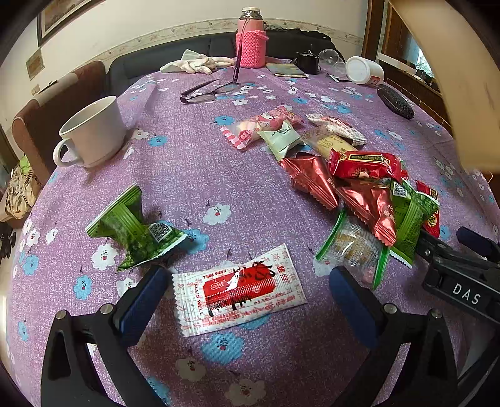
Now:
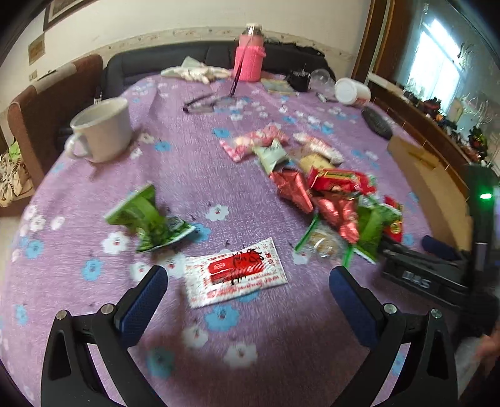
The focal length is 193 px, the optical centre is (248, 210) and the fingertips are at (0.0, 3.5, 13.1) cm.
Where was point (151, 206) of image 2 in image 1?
[131, 213]
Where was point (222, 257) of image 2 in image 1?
[220, 274]
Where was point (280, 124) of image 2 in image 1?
[290, 105]
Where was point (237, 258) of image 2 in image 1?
[240, 275]
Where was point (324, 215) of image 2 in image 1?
[352, 210]
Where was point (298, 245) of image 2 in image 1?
[320, 251]
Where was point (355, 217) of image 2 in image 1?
[390, 211]
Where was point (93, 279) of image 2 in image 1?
[84, 298]
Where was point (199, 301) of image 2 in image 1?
[194, 329]
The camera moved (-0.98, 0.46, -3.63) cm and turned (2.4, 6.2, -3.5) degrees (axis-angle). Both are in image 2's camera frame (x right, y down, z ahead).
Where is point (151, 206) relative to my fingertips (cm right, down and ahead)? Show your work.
In image 1: (131, 213)
Lens distortion: too large to triangulate
Estimated depth ≈ 12.8 cm
Right of the camera ≈ -7.1 cm
Down from the camera ≈ -0.3 cm
Offset = (right, down, depth) - fingertips = (-7.1, -0.3, 12.8) - (0.0, 3.5, 13.1) = (-7.1, -3.8, -0.3) cm
Between the fingers? no
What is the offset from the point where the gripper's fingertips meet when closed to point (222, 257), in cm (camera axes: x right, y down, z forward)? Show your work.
In image 1: (220, 274)
Lens distortion: small
Without the rotation = (220, 274) rotated by (-2.4, -6.2, 3.5) degrees = (193, 282)
Parallax in x = 193 - 222 = -29 px
Pixels from centre = 193 - 248 = -55 px
Depth = (focal length · move right - pixels from centre · move ahead) / parallax = (193 · (-0.98) - (-55) · (-3.63)) / (-29) = (-189.14 - 199.65) / (-29) = -388.79 / (-29) = 13.4 cm
Right of the camera ≈ -1.9 cm
Down from the camera ≈ 3.4 cm
Offset = (right, down, depth) - fingertips = (-1.9, 3.4, 13.4) - (0.0, 3.5, 13.1) = (-1.9, -0.1, 0.3) cm
Between the fingers? yes
